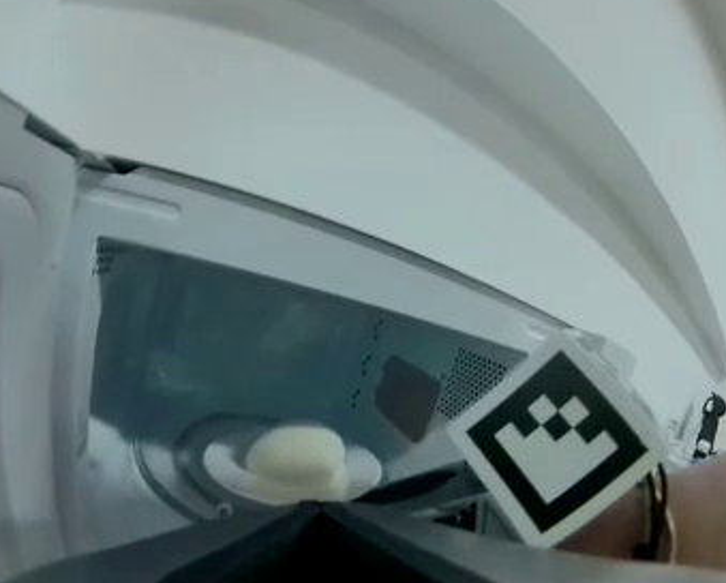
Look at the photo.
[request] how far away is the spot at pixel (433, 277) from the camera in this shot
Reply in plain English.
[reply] I'd estimate 18.2cm.
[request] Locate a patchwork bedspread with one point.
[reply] I can't find the patchwork bedspread in this picture.
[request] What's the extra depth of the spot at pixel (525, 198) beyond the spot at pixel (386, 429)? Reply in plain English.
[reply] It's 33.2cm farther away.
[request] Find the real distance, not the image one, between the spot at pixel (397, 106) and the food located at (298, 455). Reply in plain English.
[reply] 55.4cm
